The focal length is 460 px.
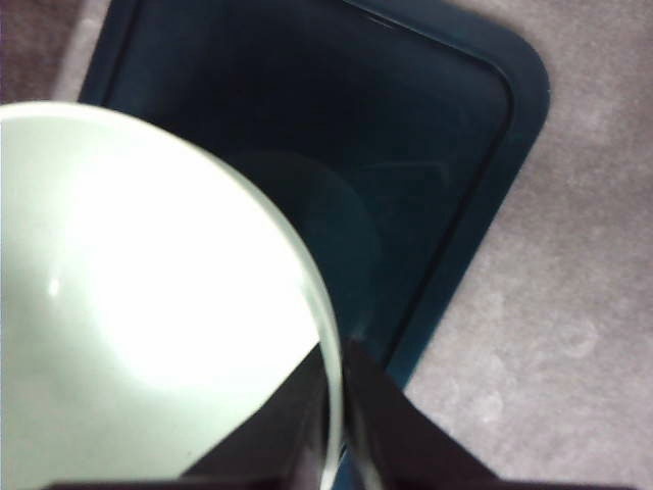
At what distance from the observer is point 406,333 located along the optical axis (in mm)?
171

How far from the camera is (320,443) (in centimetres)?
9.4

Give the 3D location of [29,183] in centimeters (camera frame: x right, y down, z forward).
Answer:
(-8.6, -1.7, 13.1)

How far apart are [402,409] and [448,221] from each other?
9.2cm

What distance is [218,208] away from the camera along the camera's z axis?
0.134m

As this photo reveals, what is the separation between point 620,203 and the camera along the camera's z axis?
0.160 meters

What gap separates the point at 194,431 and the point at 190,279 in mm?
48

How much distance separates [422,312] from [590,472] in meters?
0.088

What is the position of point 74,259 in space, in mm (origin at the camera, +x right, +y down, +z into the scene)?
(-84, 5, 150)

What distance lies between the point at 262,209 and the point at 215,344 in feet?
0.222

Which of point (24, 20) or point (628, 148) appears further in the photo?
point (24, 20)

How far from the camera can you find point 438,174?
164 millimetres

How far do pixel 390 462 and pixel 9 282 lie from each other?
0.442ft

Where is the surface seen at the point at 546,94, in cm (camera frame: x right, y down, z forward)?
(6.9, -4.9, 15.2)

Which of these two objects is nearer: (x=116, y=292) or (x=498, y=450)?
(x=116, y=292)

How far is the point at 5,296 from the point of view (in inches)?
5.74

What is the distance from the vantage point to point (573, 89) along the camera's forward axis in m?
0.158

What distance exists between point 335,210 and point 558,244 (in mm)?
81

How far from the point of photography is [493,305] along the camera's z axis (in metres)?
0.171

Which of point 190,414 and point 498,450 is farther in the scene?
point 498,450

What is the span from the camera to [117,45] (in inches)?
6.88
